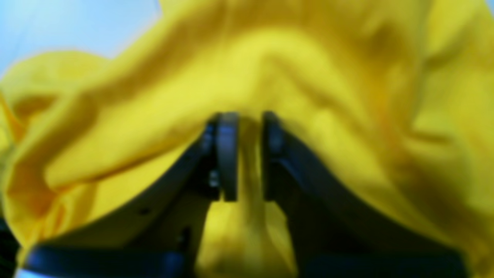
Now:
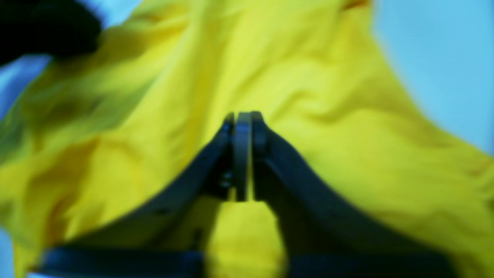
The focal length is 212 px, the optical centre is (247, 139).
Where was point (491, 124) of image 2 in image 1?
out of view
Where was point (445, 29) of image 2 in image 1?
out of view
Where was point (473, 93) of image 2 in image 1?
out of view
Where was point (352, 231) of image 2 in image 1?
on the gripper
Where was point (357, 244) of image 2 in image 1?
on the gripper
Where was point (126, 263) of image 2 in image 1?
on the gripper
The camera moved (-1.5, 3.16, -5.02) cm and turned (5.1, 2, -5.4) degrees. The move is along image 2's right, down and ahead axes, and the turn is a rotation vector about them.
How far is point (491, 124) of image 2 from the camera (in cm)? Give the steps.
Same point in image 1: out of view, so can't triangulate
Depth by eye: about 18.2 cm
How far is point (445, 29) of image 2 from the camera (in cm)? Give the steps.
Same point in image 1: out of view, so can't triangulate
Depth by eye: about 19.9 cm
